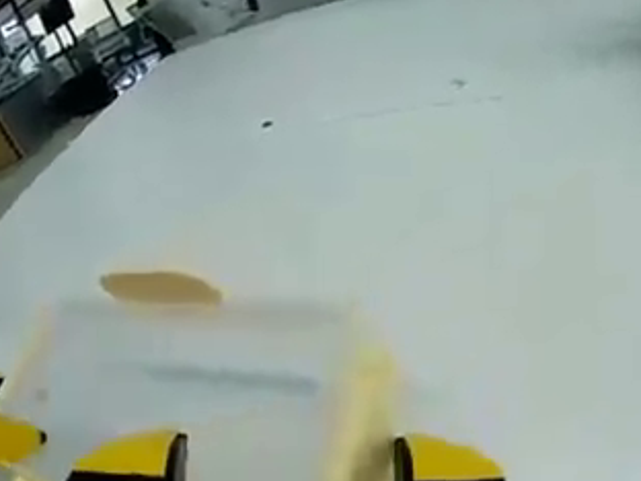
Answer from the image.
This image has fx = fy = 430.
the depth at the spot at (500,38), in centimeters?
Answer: Around 46.9 cm
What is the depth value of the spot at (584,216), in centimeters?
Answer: Around 22.9 cm
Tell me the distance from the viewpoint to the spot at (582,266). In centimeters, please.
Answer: Around 20.6 cm
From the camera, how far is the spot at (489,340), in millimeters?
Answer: Around 196 mm
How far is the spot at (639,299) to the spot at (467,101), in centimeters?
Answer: Around 25.2 cm
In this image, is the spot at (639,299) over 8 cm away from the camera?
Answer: Yes
